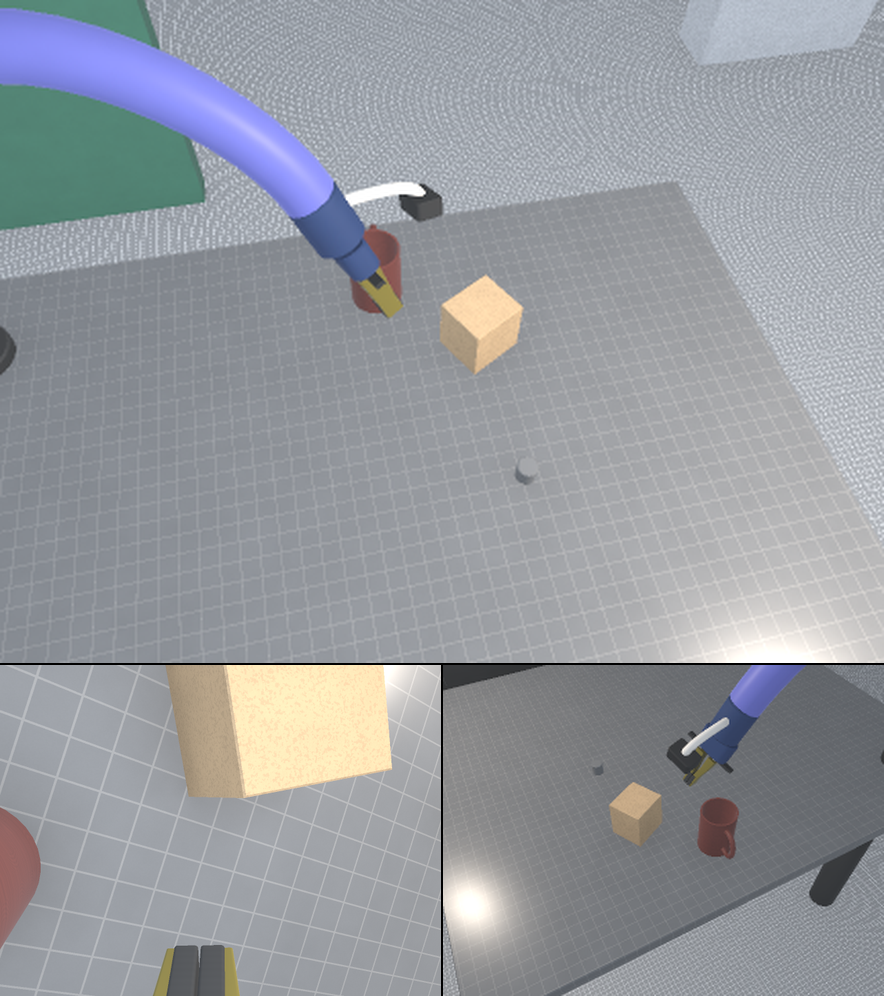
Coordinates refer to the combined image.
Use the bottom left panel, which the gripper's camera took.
Operator: For the gripper to line up with the box, what vertical move in the tool frame is needed? Round it. Tell me briefly.
Robot: It's 8 cm up.
Operator: how far forward must the claw go to be level with the box
Round it. Tell me briefly.
Robot: 5 cm or so.
Operator: If the gripper were to line up with the box, would it shift left or right? Tell me briefly.
Robot: The answer is right.
